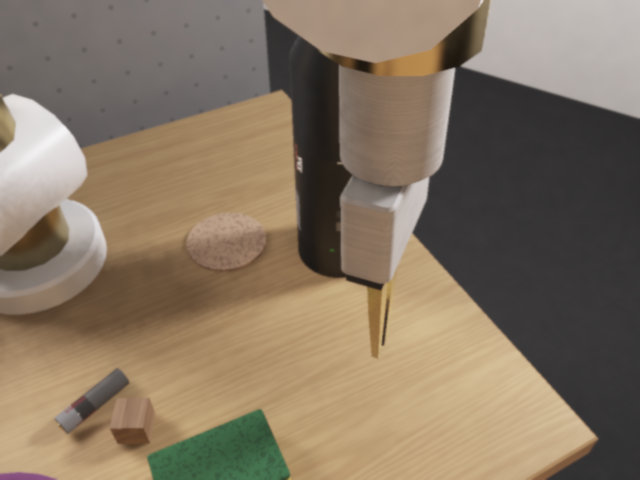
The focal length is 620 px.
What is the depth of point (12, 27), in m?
0.742
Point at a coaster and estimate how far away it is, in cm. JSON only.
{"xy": [226, 242], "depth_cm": 68.0}
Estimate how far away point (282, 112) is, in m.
0.863
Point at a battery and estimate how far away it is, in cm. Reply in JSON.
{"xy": [91, 401], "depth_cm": 53.0}
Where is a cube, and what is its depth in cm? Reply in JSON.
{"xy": [132, 421], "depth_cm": 50.5}
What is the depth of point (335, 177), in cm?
55.0
